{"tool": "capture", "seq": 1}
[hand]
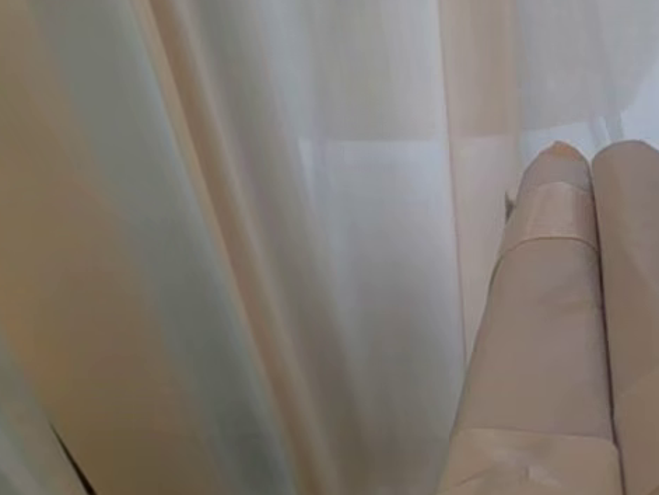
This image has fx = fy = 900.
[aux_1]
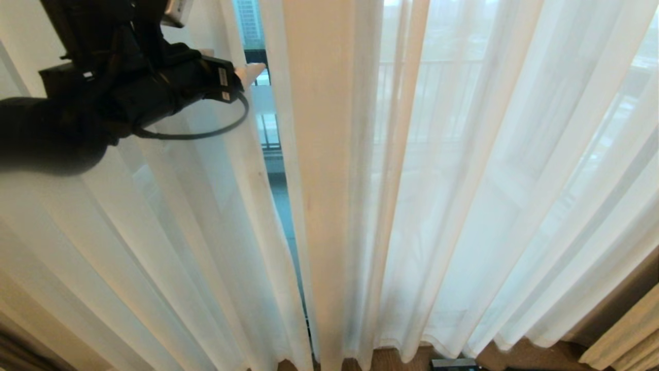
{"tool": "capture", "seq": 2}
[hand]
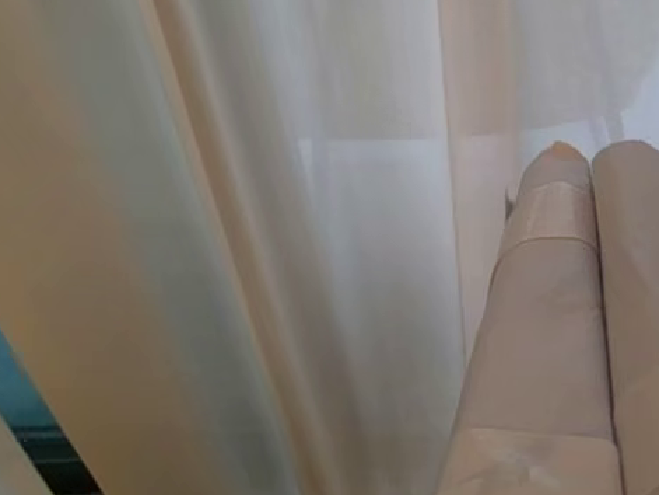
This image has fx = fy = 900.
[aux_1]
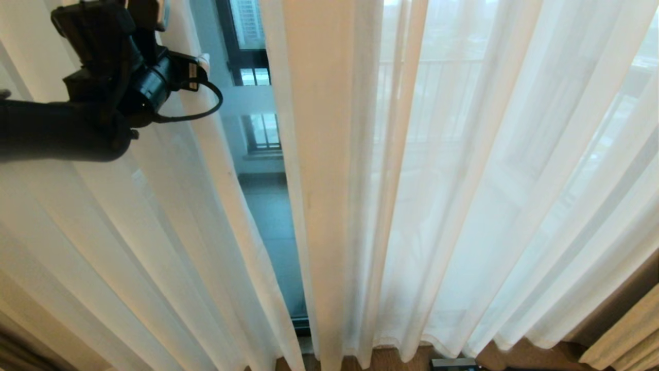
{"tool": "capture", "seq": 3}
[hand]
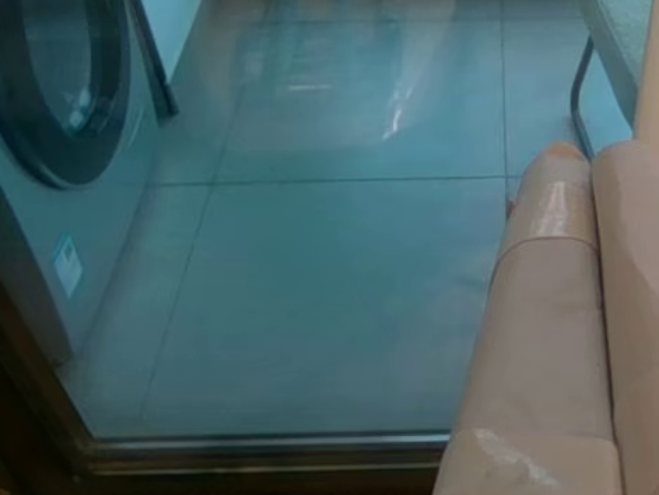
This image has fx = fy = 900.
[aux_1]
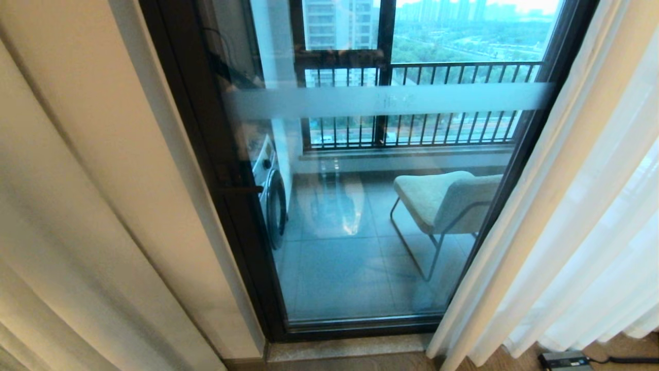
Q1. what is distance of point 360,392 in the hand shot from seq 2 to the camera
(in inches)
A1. 40.6

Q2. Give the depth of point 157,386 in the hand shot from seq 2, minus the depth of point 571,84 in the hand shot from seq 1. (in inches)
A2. 10.1

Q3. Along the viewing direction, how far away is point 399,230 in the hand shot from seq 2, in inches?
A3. 32.8

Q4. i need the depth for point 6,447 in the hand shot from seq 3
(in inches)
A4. 51.6

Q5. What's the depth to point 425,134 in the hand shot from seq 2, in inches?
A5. 29.3

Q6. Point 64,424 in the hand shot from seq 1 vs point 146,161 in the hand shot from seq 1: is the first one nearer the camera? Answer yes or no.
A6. no

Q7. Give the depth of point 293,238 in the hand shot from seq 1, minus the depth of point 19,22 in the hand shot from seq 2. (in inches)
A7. 7.2

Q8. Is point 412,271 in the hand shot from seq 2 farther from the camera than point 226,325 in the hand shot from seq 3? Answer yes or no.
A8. no

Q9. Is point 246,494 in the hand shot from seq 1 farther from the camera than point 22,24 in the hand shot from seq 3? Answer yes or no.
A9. yes

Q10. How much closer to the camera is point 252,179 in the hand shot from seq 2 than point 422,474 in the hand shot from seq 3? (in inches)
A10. 22.4

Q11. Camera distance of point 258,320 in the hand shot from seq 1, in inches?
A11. 32.3

